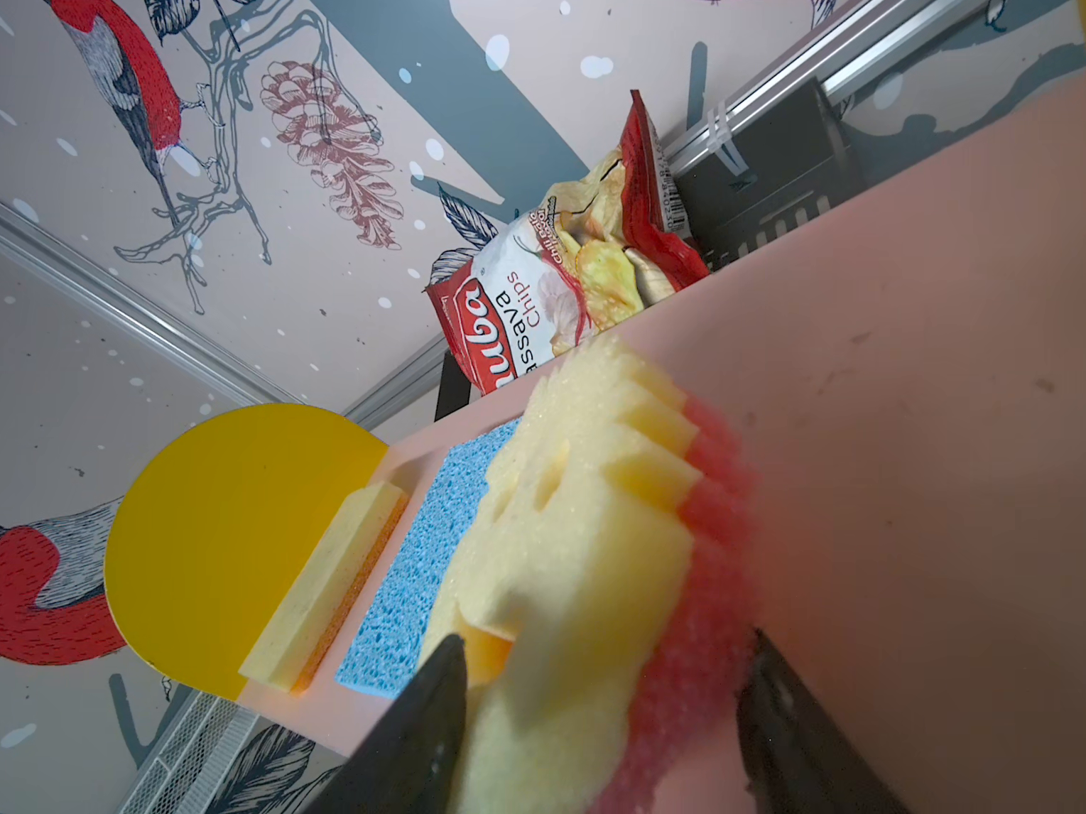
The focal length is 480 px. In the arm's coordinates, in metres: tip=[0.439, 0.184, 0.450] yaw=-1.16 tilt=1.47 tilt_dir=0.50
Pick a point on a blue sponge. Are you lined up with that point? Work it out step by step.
Blue sponge: pixel (376, 670)
Where the gripper would land if lowered vertically: (604, 655)
Offset right in the image: about -0.140 m
Offset up in the image: about 0.049 m, ignoring height (the point only appears below the landing spot because of the viewpoint)
Image right, in the arm's axes = (cos(yaw), sin(yaw)) = (cos(-1.16), sin(-1.16)) = (0.399, -0.917)
Image up, in the arm's axes = (-sin(yaw), cos(yaw)) = (0.917, 0.399)
Move = offset right * image right + offset up * image up = -0.140 * (0.399, -0.917) + 0.049 * (0.917, 0.399) = (-0.011, 0.148) m
Goal = tip + move = (0.439, 0.184) + (-0.011, 0.148) = (0.428, 0.332) m
Distance to move = sqrt((-0.011)^2 + 0.148^2) = 0.148 m
Lined up (within 0.02 m)? 0.148 >= 0.02, so no
